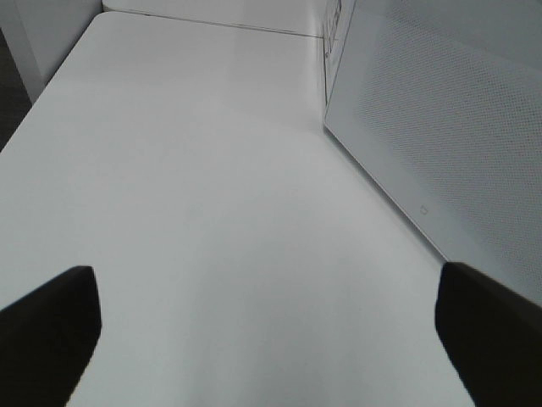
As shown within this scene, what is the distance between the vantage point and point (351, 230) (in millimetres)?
418

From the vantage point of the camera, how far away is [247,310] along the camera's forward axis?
0.348 meters

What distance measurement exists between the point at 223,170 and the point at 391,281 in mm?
206

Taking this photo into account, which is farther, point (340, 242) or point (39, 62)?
point (39, 62)

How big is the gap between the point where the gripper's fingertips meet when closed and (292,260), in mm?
269

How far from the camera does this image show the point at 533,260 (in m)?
0.304

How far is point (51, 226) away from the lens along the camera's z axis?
15.18 inches

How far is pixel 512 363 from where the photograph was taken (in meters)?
0.089

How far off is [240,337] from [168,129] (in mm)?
266

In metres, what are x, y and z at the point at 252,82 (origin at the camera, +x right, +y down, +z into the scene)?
(-0.023, -0.142, 0.578)

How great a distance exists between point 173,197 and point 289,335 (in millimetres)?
178

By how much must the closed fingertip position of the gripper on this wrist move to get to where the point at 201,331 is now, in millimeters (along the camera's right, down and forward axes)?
(-53, 84, 211)

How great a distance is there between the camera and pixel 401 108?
0.389 metres

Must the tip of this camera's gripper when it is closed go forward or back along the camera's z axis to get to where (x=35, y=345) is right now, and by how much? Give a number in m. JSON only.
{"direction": "back", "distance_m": 0.031}

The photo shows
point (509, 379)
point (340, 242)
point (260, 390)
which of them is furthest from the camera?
point (340, 242)

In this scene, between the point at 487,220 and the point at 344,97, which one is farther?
the point at 344,97

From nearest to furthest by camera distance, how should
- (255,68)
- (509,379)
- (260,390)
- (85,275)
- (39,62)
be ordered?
(509,379) → (85,275) → (260,390) → (39,62) → (255,68)

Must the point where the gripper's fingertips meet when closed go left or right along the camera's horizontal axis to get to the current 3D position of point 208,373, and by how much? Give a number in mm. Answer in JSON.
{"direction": "left", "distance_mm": 45}

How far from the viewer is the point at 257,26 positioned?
2.249ft

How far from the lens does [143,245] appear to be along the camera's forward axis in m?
0.381

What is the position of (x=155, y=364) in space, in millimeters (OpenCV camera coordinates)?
(-84, 133, 312)

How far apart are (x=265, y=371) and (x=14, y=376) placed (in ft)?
0.852

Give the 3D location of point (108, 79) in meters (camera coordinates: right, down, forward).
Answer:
(-0.210, -0.139, 0.551)

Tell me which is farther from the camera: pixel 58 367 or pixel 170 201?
pixel 170 201

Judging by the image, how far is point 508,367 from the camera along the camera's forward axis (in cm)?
9.1

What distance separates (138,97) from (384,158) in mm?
313

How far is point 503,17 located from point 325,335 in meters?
0.264
